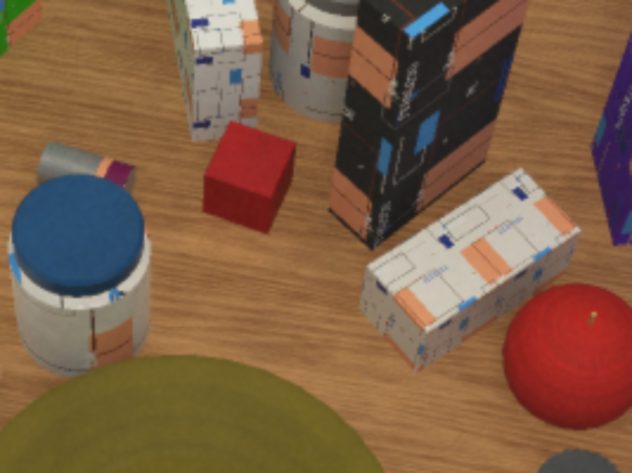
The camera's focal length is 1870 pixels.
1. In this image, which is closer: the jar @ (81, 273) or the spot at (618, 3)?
the jar @ (81, 273)
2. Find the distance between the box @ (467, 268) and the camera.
0.991 m
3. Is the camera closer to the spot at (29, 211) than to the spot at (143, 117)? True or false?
true
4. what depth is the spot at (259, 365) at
1.005 m
